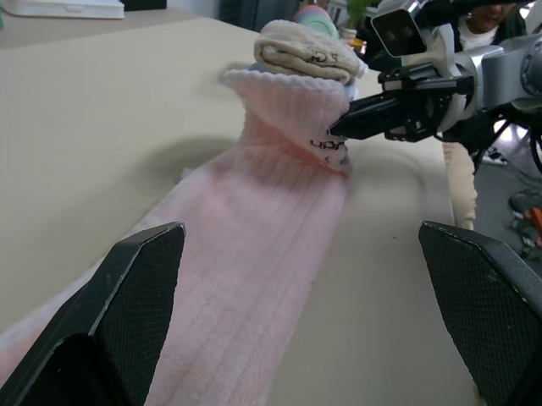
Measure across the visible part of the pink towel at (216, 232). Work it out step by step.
Actual size ~ 12.4 cm
Opposite edges: (155, 208), (316, 273)
Apparent size = sqrt((316 - 155)**2 + (273 - 208)**2) = 174 px
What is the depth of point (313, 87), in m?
0.258
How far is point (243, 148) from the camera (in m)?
0.327
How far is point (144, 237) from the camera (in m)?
0.082
